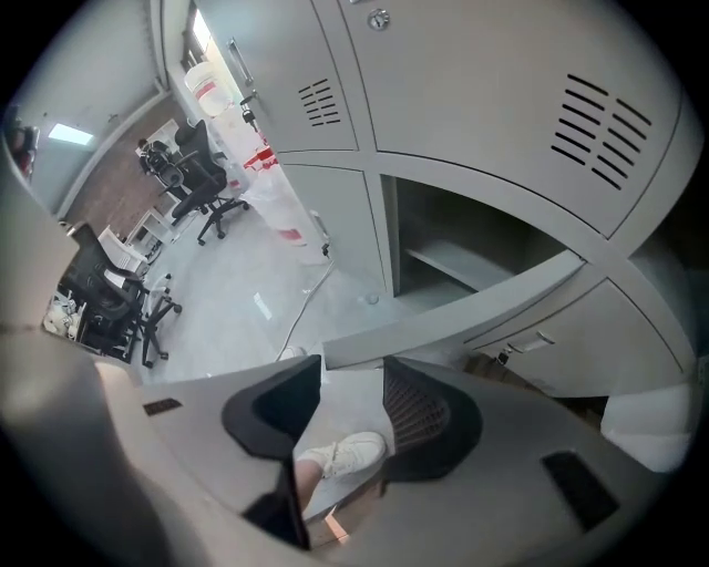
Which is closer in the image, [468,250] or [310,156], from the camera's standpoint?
[310,156]

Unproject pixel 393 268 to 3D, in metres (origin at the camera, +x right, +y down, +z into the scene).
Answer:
(0.101, -0.028, 0.419)

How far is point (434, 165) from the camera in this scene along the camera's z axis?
0.148 meters

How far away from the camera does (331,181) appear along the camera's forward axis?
0.295m

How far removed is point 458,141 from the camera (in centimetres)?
11.2

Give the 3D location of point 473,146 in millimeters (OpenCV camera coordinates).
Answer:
(106, -118, 106)

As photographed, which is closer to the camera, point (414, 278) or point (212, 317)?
point (414, 278)

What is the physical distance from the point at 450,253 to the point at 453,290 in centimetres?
19.8

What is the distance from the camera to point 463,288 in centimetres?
48.7

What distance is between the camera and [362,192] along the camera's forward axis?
0.865 ft

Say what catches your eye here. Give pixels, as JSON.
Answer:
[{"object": "grey open locker door", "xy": [443, 322]}]

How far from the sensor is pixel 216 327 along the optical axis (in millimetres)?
795

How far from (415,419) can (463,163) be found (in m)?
0.206

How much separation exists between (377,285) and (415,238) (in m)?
0.228

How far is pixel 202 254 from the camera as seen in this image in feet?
4.271

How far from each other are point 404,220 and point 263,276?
31.60 inches

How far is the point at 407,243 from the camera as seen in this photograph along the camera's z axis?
1.333 ft

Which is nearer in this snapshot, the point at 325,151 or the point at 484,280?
the point at 325,151
